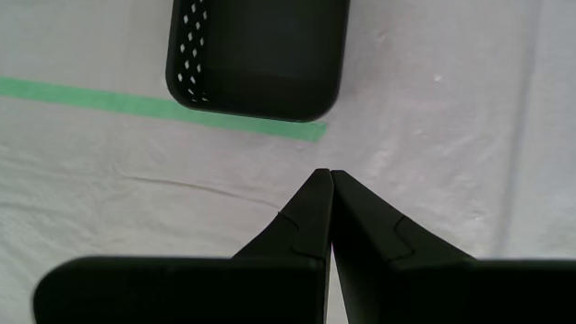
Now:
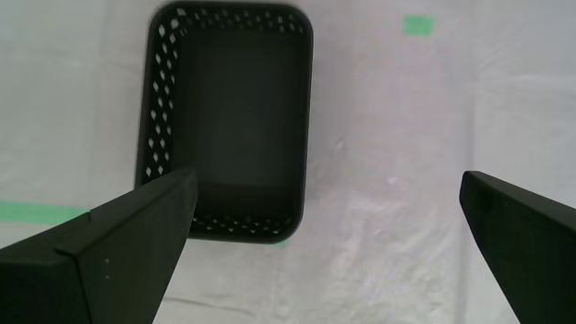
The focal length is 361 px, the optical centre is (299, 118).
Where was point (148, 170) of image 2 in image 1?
[181, 45]
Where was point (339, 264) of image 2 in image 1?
[373, 164]
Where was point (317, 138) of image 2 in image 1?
[358, 29]
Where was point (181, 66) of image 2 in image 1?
out of view
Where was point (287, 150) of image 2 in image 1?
[326, 40]
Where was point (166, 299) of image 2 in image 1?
[194, 187]
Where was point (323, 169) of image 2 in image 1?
[363, 63]
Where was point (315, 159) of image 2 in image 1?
[355, 52]
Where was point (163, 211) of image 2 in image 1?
on the gripper
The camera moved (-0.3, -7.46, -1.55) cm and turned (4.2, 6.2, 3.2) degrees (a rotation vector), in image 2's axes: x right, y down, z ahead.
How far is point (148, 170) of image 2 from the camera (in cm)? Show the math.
Match in image 1: (181, 45)
Lens distortion: small
Without the rotation = (181, 45) rotated by (-4.2, -6.2, -3.2) degrees = (134, 78)
Shift in y = 78 − 170 = -92 px
Pixels from centre = 78 − 118 = -40 px
Depth = (focal length × move down − pixels from centre × move ahead) / shift = (361 × (-7.46) − (-40) × (-1.55)) / (-92) = (-2693.06 − 62) / (-92) = -2755.06 / (-92) = 29.9 cm
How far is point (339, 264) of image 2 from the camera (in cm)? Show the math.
Match in image 1: (373, 164)
Lens distortion: small
Without the rotation = (373, 164) rotated by (-4.2, -6.2, -3.2) degrees = (337, 187)
Shift in y = 187 − 264 = -77 px
Pixels from centre = 187 − 118 = 69 px
Depth = (focal length × move down − pixels from centre × move ahead) / shift = (361 × (-7.46) − 69 × (-1.55)) / (-77) = (-2693.06 − (-106.95)) / (-77) = -2586.11 / (-77) = 33.6 cm
